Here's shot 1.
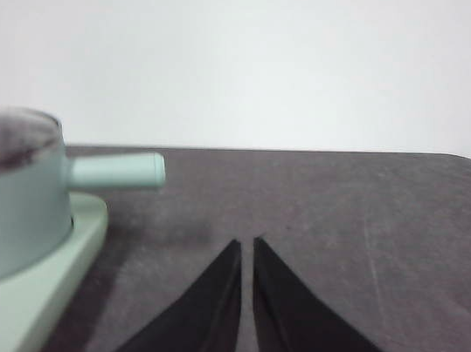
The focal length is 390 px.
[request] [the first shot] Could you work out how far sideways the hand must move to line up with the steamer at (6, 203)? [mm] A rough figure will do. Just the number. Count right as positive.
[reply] -167
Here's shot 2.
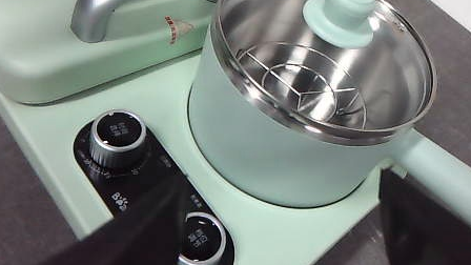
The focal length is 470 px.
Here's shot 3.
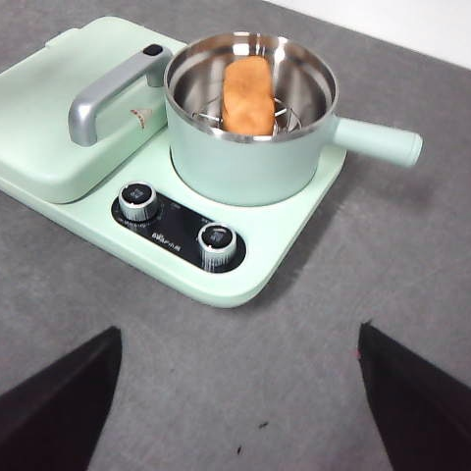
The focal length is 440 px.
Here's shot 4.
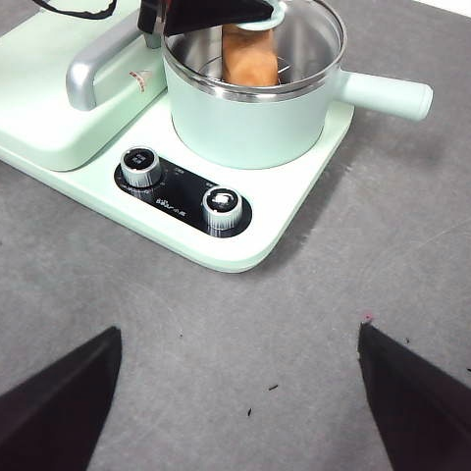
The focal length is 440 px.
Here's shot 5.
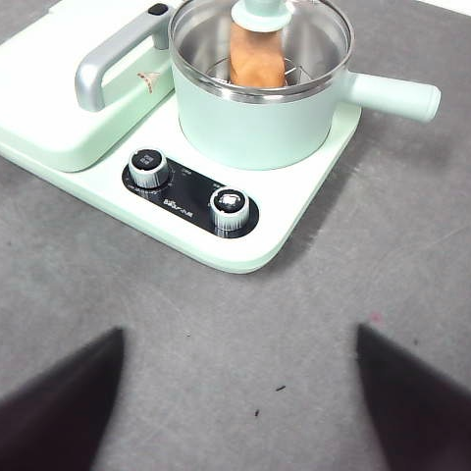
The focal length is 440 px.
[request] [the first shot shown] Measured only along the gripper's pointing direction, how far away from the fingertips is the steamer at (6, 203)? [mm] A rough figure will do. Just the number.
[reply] 143
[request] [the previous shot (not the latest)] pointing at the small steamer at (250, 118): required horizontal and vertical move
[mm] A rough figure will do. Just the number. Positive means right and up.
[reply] [10, 30]
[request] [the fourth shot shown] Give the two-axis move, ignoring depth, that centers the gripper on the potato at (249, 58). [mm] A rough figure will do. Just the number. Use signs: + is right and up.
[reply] [9, 75]
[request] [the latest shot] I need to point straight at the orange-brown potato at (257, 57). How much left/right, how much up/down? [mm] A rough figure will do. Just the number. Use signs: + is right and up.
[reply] [16, 76]
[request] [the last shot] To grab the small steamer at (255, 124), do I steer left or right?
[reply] right
